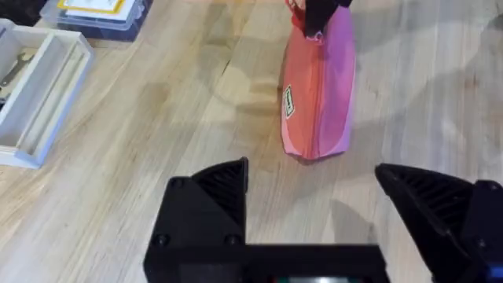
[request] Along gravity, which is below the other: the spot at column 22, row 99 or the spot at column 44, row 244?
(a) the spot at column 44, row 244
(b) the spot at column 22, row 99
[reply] a
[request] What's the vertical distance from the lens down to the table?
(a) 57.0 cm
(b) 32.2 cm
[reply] b
